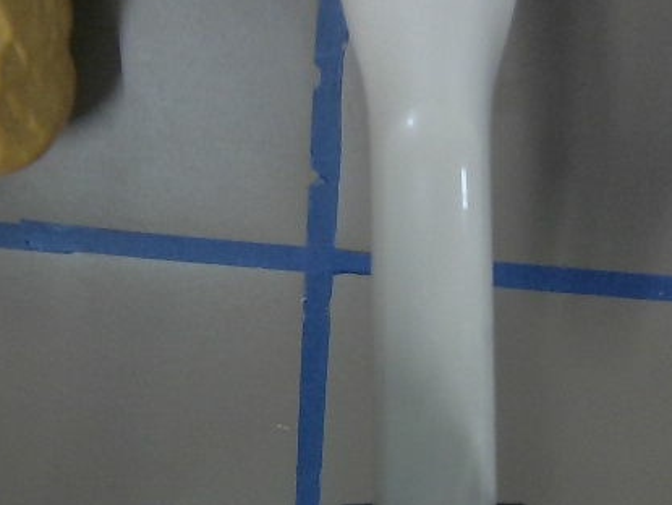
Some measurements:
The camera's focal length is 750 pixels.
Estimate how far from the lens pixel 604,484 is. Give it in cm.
28.4

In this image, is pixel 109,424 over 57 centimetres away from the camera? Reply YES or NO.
NO

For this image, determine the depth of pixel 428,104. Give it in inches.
5.5

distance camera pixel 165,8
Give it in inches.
8.7

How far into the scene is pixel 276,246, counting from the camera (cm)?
25.2

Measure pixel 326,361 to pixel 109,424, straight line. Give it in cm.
9.0

